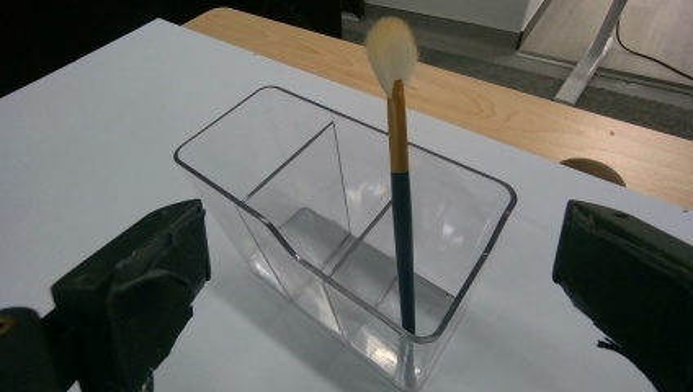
[request] In terms of depth, which comes first from the camera: the brush seen at [399, 188] or the surface at [621, 373]? Return JSON.
[reply] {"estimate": "brush seen at [399, 188]"}
[request] Tell me how far into the scene the surface at [522, 306] sits, measured from the camera. Use meters. Return JSON.
[reply] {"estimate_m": 0.195}
[request] How far back from the lens is the surface at [427, 164], in meters? Return JSON.
[reply] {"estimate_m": 0.140}
[request] Depth to the surface at [146, 35], please. Use meters. Return JSON.
[reply] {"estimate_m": 0.446}
[request] Calculate the distance from the brush seen at [399, 188] to the surface at [401, 224]. Use meters. Return JSON.
[reply] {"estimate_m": 0.016}
[request] From where the camera is, is the surface at [502, 330] the more distant one compared to the surface at [41, 293]? Return JSON.
[reply] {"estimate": false}
